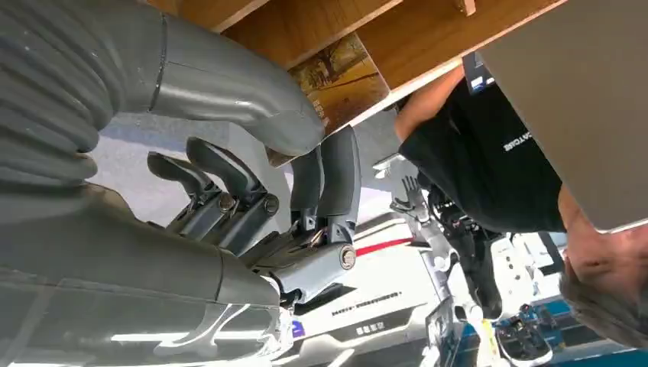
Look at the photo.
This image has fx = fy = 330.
**Could you estimate how much farther the spot at pixel (361, 283) is from the camera than the spot at pixel (335, 24), in m?**
About 5.97 m

**What is the distance between the camera and the spot at pixel (176, 193), in m?**
About 2.48 m

**How far does the spot at pixel (268, 180) lie from the point of view of this shot, in m?**
About 1.40 m

**Camera-to-spot at pixel (278, 57) range, in m?**
About 0.15 m

**I need to know which of the spot at pixel (370, 262) and the spot at pixel (501, 25) is farther from the camera.**
The spot at pixel (370, 262)

**Distance from the spot at pixel (501, 25) to the spot at pixel (361, 283), in m?**
About 6.29 m

